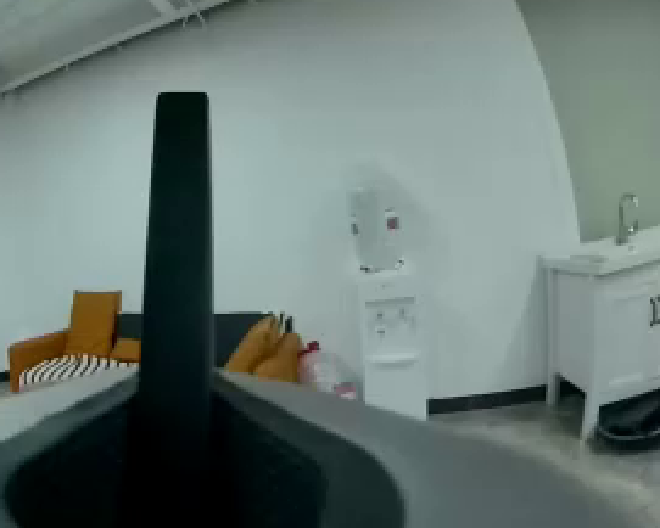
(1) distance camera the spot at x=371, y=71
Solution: 2.15 m
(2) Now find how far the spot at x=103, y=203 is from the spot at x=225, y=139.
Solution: 1.07 m
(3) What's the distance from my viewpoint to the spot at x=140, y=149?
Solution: 2.28 m
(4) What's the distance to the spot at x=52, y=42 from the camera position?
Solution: 2.04 m
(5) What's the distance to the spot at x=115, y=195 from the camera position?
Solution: 2.33 m
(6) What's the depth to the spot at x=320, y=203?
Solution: 2.24 m
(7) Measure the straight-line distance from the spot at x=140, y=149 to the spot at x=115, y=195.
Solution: 0.40 m
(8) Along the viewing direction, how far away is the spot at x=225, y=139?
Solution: 2.24 m
